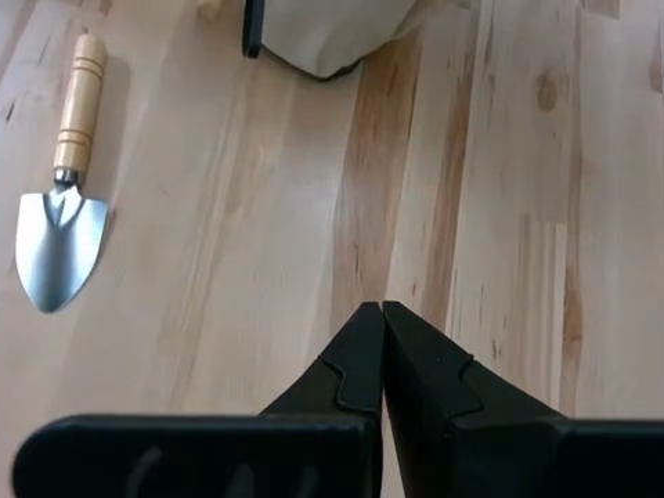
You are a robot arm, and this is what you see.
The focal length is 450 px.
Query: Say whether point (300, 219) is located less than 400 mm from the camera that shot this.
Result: yep
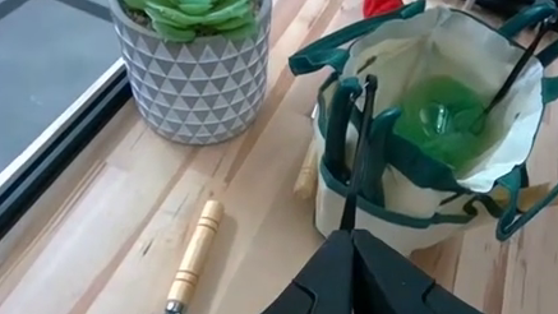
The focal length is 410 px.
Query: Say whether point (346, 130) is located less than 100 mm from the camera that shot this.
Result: nope
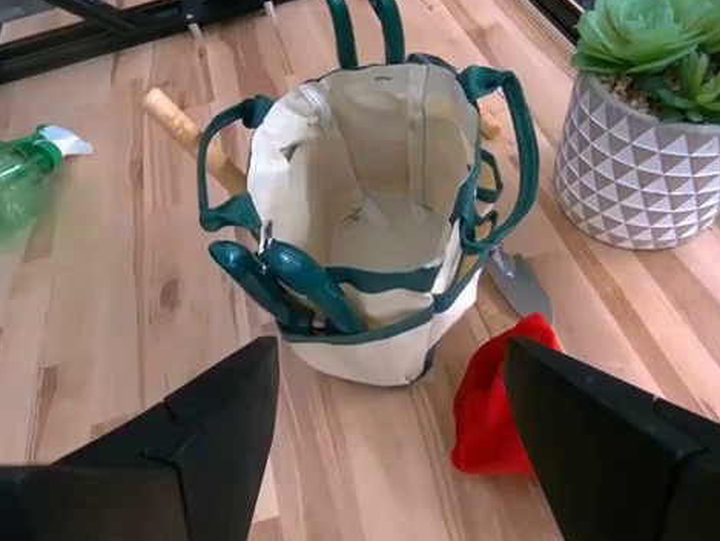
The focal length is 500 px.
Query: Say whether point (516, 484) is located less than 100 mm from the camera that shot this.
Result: nope
